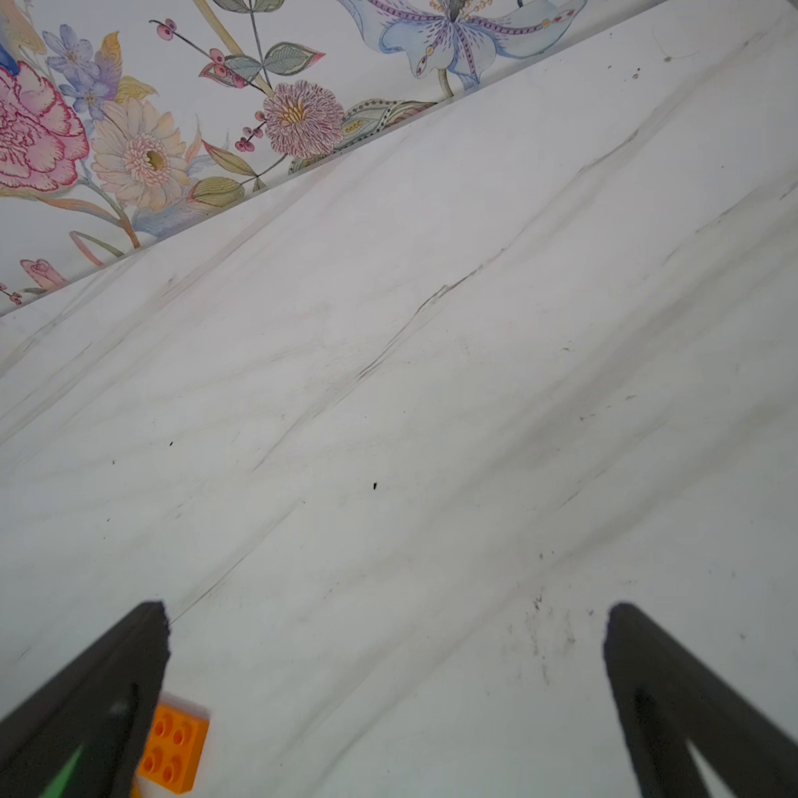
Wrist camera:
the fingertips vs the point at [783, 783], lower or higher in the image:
higher
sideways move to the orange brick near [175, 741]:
left 12.2 cm
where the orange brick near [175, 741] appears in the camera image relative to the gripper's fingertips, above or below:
below
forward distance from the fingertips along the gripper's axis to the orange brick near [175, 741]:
8.1 cm
